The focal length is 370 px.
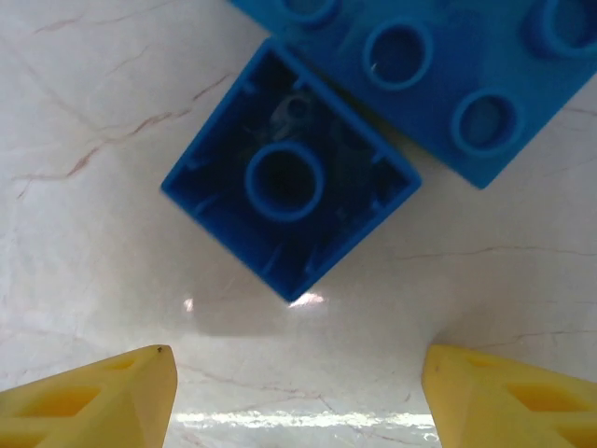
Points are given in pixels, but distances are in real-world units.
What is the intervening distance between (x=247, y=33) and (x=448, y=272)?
6.8 cm

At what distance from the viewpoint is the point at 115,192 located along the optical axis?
0.308 ft

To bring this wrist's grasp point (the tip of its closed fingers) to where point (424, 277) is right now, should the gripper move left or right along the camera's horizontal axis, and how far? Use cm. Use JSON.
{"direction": "right", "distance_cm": 2.9}

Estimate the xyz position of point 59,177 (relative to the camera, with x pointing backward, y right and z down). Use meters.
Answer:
(-0.096, -0.062, -0.013)

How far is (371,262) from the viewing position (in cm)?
8.6

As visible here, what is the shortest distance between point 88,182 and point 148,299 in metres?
0.035

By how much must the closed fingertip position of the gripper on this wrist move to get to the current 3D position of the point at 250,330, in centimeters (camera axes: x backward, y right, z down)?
(-0.6, -1.3, -0.6)

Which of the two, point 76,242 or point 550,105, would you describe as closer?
point 550,105

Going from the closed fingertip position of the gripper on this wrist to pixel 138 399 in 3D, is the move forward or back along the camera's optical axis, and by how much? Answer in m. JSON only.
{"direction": "back", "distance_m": 0.020}

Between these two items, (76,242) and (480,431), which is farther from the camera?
(76,242)

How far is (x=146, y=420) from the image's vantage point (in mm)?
77

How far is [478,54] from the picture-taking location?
51mm

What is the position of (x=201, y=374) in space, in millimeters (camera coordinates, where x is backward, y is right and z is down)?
(-108, -28, 44)

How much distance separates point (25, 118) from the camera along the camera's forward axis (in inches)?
3.63

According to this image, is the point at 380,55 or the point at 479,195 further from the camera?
the point at 479,195

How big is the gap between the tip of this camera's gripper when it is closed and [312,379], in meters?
0.011

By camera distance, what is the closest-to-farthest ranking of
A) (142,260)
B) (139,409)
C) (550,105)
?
(550,105), (139,409), (142,260)

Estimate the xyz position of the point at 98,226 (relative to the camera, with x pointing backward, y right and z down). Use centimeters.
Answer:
(-9.8, -5.3, 0.0)

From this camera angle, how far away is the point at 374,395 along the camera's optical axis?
98 mm

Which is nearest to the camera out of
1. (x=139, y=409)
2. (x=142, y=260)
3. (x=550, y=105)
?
(x=550, y=105)

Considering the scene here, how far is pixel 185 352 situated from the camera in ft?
0.349

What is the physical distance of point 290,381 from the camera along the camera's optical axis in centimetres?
10.2

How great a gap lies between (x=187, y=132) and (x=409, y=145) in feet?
0.164

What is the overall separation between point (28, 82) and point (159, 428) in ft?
0.290

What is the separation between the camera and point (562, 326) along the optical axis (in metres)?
0.082

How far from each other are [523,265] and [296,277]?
0.051m
